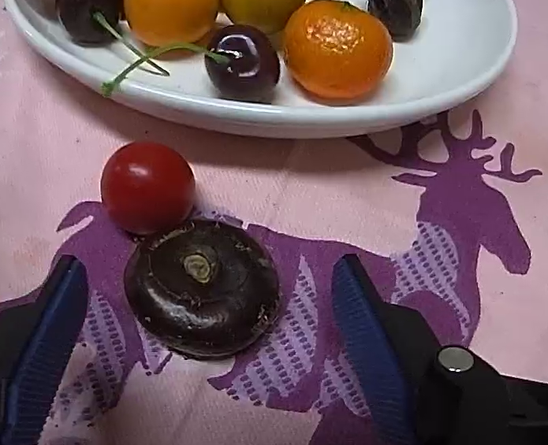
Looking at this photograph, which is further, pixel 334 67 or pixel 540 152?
pixel 540 152

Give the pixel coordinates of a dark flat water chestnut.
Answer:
[203,286]

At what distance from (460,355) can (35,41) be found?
16.0 centimetres

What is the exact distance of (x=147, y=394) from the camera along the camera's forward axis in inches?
4.98

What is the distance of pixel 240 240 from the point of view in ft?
0.454

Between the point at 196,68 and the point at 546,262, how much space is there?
0.159 meters

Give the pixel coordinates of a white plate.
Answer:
(461, 69)

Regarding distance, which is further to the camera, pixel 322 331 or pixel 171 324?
pixel 322 331

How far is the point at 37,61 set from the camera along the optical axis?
186 mm

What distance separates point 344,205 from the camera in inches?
6.42

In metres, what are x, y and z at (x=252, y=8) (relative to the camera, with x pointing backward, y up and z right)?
(-0.176, 0.083, -0.007)

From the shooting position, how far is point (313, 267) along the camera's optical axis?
154mm

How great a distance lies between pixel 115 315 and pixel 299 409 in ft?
0.197

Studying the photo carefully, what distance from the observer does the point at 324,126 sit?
0.466 feet

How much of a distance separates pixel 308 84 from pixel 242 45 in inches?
1.17

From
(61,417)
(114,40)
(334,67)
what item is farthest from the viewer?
(114,40)

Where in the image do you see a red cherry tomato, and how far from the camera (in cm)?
(147, 187), 13.6 cm

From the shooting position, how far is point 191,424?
0.406 ft

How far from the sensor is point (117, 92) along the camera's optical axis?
5.55 inches

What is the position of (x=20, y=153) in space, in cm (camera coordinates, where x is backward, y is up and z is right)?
(-16.3, 2.4, -9.5)
